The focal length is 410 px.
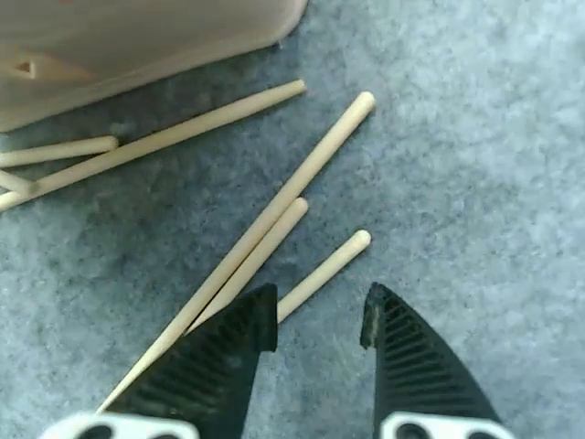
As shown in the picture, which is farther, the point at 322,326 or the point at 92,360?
the point at 92,360

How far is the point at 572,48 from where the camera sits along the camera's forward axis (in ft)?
0.391

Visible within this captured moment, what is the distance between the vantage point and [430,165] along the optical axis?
13.1 centimetres

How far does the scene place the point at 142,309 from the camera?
16.0 centimetres

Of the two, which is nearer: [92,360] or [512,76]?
[512,76]

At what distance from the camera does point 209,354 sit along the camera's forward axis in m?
0.094

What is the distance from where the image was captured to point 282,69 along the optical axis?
139 millimetres

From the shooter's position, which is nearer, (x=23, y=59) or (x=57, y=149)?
(x=23, y=59)

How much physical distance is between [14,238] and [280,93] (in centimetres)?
12.7

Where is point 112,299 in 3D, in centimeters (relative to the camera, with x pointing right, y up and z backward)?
(-7.5, -3.1, -16.2)

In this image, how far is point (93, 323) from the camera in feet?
0.543

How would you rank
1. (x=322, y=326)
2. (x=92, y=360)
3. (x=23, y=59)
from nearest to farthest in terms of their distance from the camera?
(x=23, y=59) < (x=322, y=326) < (x=92, y=360)

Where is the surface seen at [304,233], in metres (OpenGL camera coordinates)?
(0.001, -0.005, -0.142)

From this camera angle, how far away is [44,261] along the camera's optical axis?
0.551 feet

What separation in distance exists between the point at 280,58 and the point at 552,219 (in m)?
0.100

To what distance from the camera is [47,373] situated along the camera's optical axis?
174 mm

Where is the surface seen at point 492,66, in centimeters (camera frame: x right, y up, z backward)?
(5.7, 4.6, -12.4)

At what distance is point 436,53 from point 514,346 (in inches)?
3.74

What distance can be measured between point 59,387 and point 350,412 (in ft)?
0.400

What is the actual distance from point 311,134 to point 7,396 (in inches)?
6.90

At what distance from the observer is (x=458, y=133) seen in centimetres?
12.8

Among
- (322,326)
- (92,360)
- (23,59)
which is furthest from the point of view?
(92,360)
